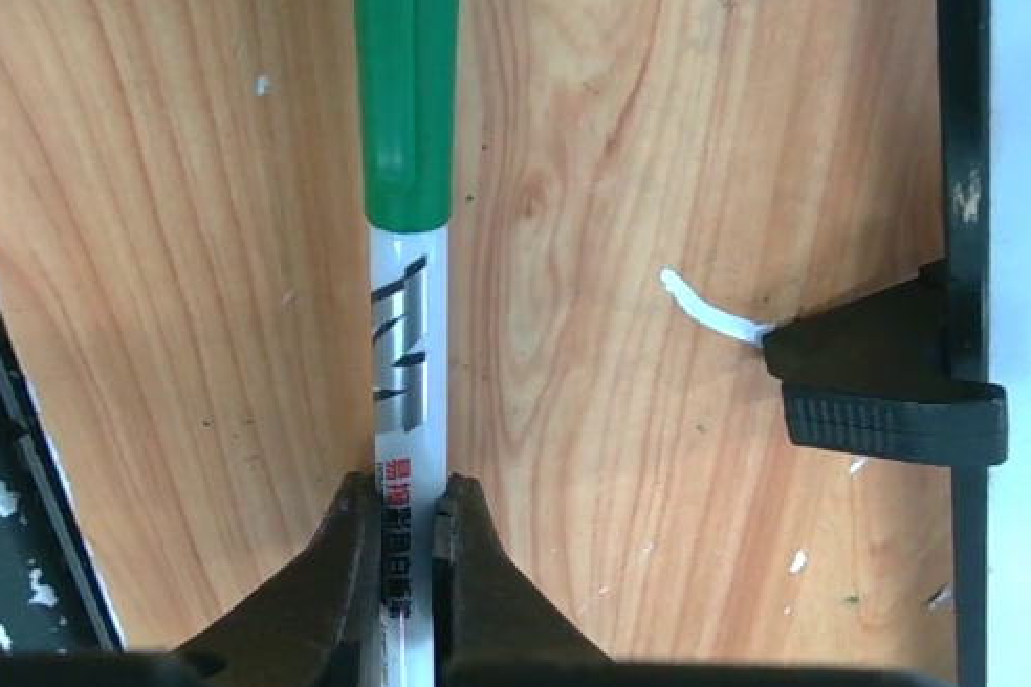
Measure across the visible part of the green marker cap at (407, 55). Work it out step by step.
Real size ≈ 1.1 cm
Edges: (357, 55), (455, 55)
Apparent size = 455 − 357 = 98 px
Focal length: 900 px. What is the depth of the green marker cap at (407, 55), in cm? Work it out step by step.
Distance from the camera = focal length × real size ÷ apparent size = 900 × 1.1 ÷ 98 = 10.1 cm
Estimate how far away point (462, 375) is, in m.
0.145
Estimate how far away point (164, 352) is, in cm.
12.9
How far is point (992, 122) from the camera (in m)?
0.113
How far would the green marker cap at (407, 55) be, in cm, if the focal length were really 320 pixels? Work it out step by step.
Distance from the camera = focal length × real size ÷ apparent size = 320 × 1.1 ÷ 98 = 3.6 cm
